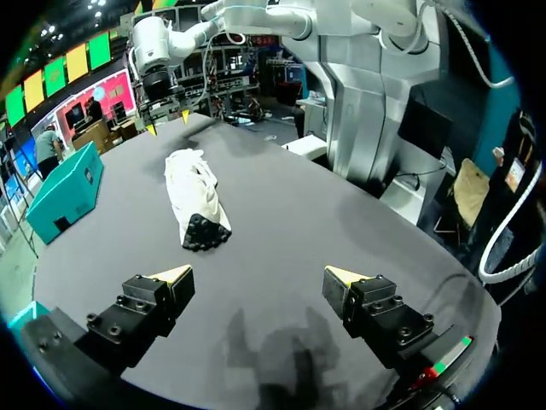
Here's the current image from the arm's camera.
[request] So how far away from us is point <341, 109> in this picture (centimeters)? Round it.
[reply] Estimated at 62 centimeters.
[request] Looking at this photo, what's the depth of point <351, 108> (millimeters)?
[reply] Around 549 millimeters.
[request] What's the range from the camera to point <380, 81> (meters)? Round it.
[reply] I'd say 0.38 meters.
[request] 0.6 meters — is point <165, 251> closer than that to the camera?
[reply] yep
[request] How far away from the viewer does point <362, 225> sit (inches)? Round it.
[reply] It's about 12 inches away.
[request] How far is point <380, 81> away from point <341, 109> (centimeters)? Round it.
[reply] It's about 24 centimeters.
